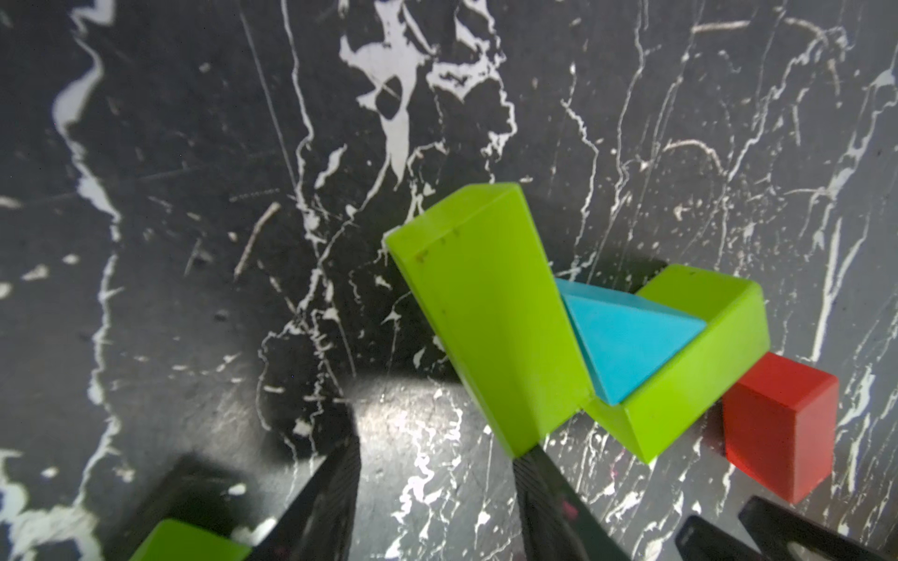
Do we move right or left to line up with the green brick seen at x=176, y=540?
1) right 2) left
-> 2
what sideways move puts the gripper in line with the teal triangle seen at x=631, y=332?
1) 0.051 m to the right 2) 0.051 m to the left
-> 1
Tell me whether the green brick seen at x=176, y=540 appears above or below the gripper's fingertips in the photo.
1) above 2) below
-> 2
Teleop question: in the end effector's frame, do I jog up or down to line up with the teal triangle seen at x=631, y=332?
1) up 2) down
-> 1
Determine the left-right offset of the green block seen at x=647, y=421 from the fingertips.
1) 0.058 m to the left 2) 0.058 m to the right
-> 2
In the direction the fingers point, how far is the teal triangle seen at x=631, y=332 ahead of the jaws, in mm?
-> 6 mm
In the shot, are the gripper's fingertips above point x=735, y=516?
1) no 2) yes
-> 2
